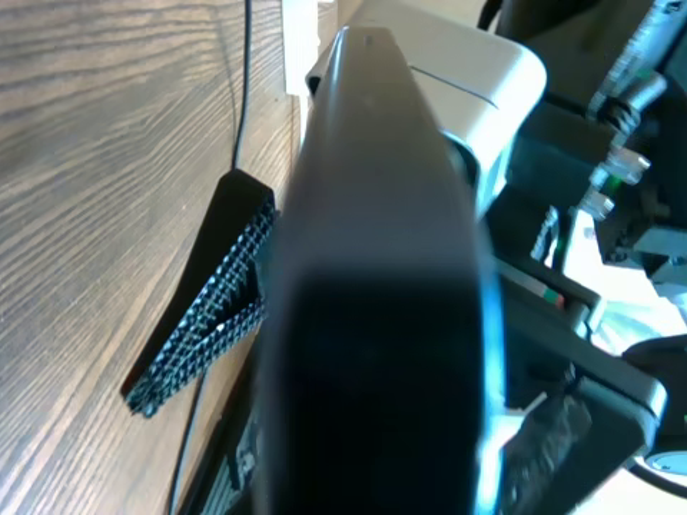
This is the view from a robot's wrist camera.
Tell me which of the point at (x=671, y=371) and the point at (x=541, y=315) sits nearer to the lens. the point at (x=541, y=315)
Say the depth of the point at (x=120, y=291). Measure in inches. 9.7 inches
The point at (x=138, y=209) — depth, in inches? 9.9 inches
what is the distance from camera to the point at (x=673, y=418) minus the distance to the point at (x=63, y=160)
Measure in inches. 5.3 inches
What distance separates the point at (x=196, y=445) from the camera, in inches? 14.9 inches
For the log: distance between the point at (x=120, y=291) and the point at (x=138, y=209), in inches? 1.8 inches
If you measured straight from the point at (x=671, y=371) to the point at (x=673, y=418) with a ruler, what would you get, in inches? 1.4 inches
